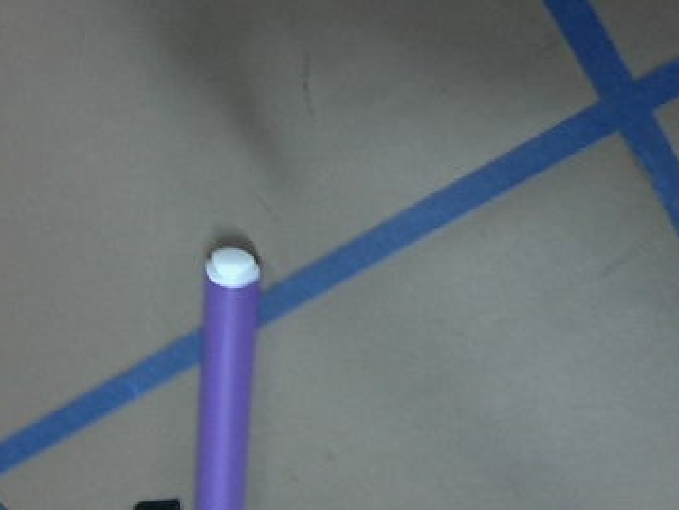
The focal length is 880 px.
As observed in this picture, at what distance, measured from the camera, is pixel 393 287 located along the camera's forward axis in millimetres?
261

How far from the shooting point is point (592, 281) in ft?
0.838

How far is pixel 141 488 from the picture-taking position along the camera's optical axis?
29.8cm

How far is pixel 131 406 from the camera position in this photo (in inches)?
11.21

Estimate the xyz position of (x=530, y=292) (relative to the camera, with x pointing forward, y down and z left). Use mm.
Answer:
(259, 11, -56)

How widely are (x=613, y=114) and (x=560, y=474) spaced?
120 millimetres

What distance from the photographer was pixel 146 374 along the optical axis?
279 mm

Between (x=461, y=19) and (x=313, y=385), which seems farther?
(x=313, y=385)

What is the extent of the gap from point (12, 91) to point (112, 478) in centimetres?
13.0

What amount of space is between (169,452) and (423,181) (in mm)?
123

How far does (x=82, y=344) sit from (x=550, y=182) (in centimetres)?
14.9

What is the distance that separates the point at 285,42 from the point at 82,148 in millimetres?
66

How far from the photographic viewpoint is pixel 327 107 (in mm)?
239

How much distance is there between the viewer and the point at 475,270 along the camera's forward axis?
0.842 ft

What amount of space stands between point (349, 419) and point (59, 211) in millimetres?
109

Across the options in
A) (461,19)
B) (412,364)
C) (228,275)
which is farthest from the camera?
(412,364)

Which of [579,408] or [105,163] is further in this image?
[579,408]

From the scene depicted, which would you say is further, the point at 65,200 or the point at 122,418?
the point at 122,418

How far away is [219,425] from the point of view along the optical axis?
272 millimetres

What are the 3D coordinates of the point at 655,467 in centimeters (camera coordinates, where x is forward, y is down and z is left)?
(28.1, 6.8, -10.1)

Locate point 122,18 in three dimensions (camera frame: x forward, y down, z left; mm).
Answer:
(233, -63, 58)

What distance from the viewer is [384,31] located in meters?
0.229

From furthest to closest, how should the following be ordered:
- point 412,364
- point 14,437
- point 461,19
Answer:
point 14,437, point 412,364, point 461,19
